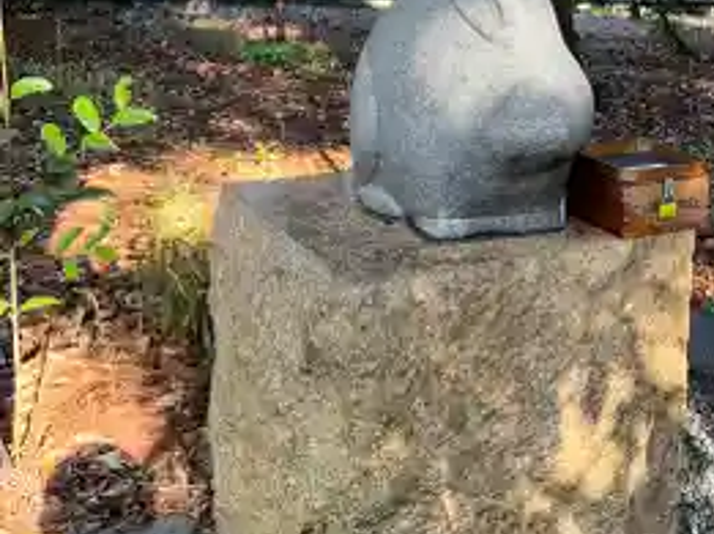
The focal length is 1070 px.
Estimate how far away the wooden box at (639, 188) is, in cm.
212.1
